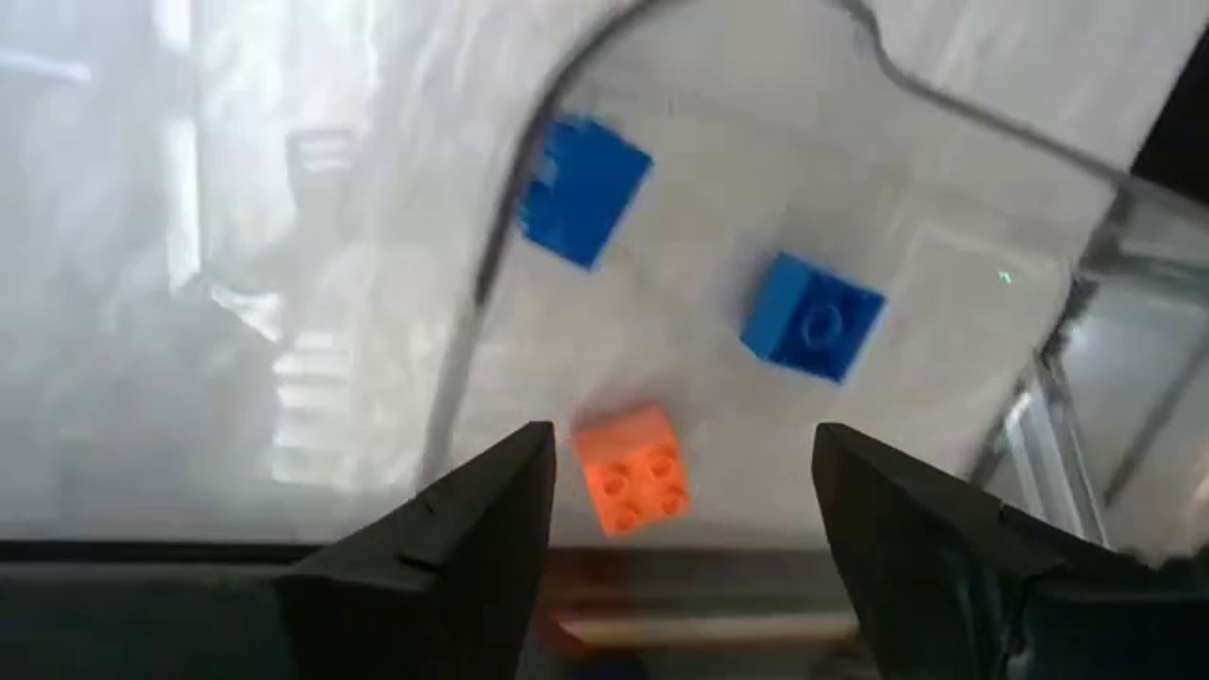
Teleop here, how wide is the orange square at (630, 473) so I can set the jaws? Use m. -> ~0.035 m
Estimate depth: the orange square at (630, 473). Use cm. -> ~21.5 cm
